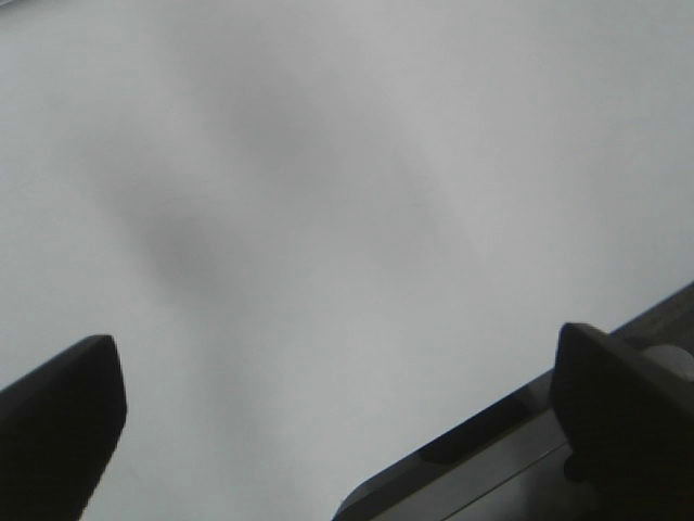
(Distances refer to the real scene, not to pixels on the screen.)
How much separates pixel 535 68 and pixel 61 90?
276 millimetres

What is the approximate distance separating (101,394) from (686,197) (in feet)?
1.272

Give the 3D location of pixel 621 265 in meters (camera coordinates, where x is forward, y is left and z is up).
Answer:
(0.360, -0.185, -0.019)

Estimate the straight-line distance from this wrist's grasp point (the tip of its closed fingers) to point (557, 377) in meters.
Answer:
0.048

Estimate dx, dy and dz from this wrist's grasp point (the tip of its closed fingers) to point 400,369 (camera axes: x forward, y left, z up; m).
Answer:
(0.210, -0.034, -0.050)

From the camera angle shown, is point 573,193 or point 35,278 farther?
point 573,193

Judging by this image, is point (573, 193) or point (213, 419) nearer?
point (213, 419)

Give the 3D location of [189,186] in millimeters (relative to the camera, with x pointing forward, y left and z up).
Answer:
(299, 87, 28)

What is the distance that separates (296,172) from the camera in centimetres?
31.1

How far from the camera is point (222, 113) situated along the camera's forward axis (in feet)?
0.987

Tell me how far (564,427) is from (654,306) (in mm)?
292

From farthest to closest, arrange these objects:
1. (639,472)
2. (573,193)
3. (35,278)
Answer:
(573,193), (35,278), (639,472)

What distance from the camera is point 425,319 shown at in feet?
1.092

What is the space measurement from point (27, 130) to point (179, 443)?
0.187 meters

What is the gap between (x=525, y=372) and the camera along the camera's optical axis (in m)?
0.347

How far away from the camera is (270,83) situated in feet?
1.002

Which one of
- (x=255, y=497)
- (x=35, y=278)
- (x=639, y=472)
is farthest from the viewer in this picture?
(x=255, y=497)

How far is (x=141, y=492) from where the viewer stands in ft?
0.985

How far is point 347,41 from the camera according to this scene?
0.314 metres

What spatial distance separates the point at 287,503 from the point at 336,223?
6.59 inches

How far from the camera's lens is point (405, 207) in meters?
0.326

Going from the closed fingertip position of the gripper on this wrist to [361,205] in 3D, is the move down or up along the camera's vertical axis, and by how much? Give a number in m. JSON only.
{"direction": "up", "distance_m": 0.050}

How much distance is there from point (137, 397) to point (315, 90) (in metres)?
0.200

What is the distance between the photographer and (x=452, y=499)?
0.316m

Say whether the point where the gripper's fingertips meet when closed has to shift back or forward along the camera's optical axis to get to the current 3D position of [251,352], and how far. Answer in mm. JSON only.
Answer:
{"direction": "forward", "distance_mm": 190}

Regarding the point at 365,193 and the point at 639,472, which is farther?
the point at 365,193

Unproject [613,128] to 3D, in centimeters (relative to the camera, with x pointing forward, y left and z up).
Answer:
(35.4, -17.6, 7.1)
